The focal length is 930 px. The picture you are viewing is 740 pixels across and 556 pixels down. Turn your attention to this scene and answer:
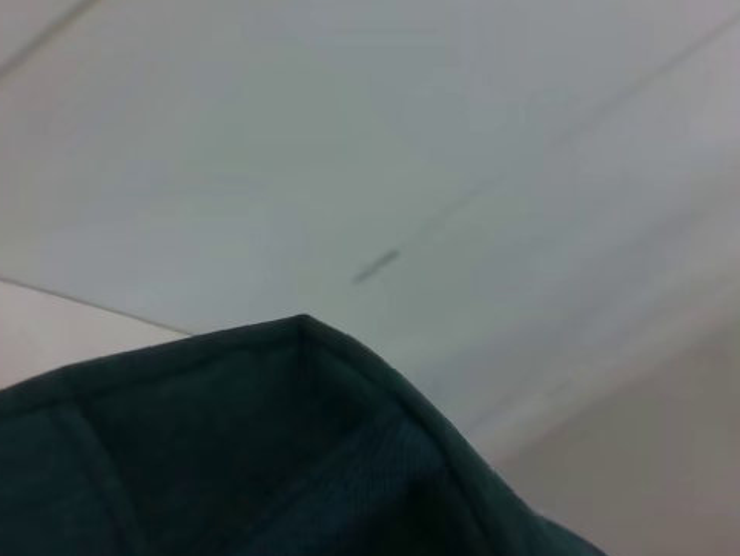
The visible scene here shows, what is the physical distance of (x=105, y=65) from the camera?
0.386m

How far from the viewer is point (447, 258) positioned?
743 millimetres

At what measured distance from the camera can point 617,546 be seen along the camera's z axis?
1.586 m

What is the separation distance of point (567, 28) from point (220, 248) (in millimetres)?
238

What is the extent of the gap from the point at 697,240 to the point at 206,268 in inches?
25.80

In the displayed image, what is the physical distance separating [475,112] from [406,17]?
0.124m

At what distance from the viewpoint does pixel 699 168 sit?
0.844 metres

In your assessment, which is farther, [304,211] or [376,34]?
[304,211]

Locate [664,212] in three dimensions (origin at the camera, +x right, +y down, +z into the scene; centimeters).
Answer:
(27.9, -6.3, 90.4)

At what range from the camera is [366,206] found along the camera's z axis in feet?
1.979

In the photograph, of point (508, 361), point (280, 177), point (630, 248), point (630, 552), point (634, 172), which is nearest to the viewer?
point (280, 177)

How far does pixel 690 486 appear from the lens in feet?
5.140

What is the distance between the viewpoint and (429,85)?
1.686 feet

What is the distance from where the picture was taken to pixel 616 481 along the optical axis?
1604 millimetres

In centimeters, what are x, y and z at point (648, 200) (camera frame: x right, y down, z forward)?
(25.0, -7.0, 85.1)

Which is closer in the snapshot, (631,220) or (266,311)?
(266,311)

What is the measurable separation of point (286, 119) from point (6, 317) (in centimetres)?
17.4

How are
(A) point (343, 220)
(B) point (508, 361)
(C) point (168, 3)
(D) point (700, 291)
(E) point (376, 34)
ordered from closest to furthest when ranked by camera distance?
(C) point (168, 3), (E) point (376, 34), (A) point (343, 220), (B) point (508, 361), (D) point (700, 291)

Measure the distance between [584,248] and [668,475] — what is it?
2.744 feet

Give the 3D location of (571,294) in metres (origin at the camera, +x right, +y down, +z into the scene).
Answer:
(0.211, 0.017, 0.991)

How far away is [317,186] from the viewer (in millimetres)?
552

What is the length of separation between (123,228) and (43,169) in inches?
3.01

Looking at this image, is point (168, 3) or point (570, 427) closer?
point (168, 3)
